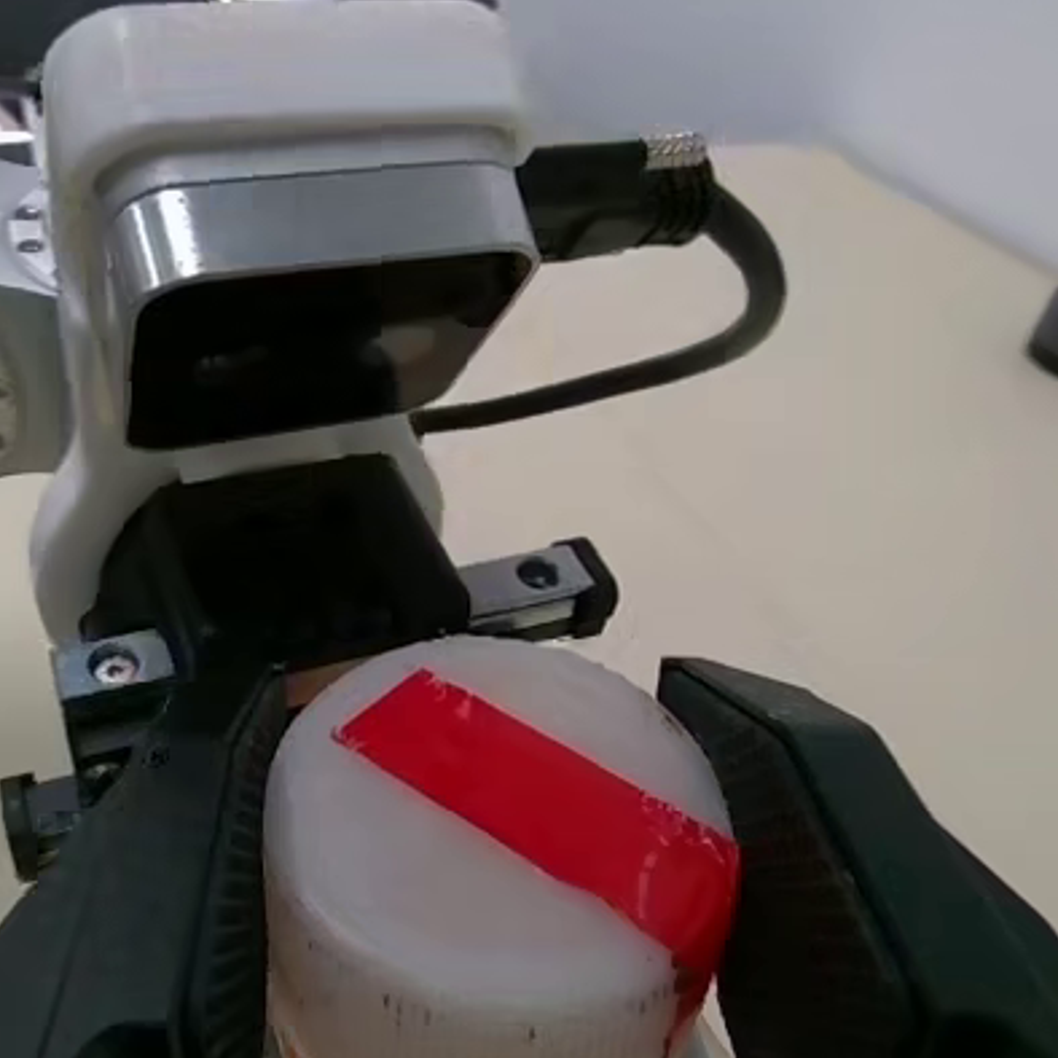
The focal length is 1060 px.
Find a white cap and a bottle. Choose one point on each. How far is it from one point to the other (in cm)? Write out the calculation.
White cap: at (463, 997), depth ≈ 7.1 cm
Bottle: at (503, 857), depth ≈ 7.9 cm
Difference in the image plane ≈ 0.8 cm
Depth difference = 7.9 - 7.1 = 0.8 cm
Straight-line distance = √(difference in the image plane² + depth difference²) = √(0.8² + 0.8²) = 1.1 cm
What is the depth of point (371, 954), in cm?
7.4
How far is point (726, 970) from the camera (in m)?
0.083
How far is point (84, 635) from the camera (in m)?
0.157
